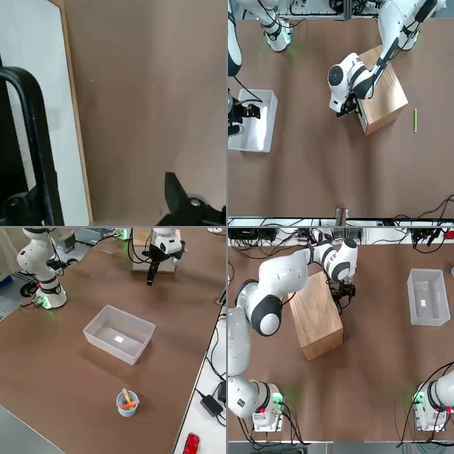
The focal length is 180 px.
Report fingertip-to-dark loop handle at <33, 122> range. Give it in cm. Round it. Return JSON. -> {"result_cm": 9}
